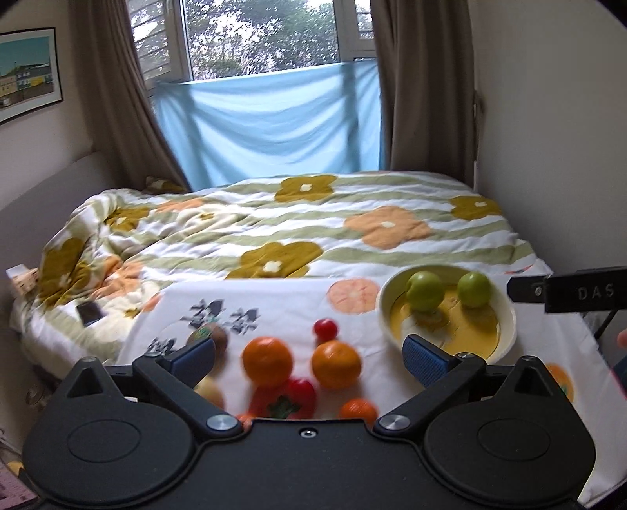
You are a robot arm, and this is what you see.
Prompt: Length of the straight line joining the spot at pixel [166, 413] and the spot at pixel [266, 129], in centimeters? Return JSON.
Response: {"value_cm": 170.9}

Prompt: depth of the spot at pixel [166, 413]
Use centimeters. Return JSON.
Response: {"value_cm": 6.0}

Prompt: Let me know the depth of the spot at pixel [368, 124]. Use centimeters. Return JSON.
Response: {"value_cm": 150.0}

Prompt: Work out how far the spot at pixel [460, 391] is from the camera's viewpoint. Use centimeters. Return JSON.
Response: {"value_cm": 7.5}

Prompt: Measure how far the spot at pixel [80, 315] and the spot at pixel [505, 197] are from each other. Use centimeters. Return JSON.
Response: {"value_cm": 177.2}

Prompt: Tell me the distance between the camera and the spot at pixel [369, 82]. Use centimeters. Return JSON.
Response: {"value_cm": 134.9}

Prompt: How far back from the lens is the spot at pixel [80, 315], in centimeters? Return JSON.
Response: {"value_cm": 73.9}

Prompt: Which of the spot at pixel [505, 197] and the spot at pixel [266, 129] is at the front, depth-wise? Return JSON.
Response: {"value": "spot at pixel [505, 197]"}

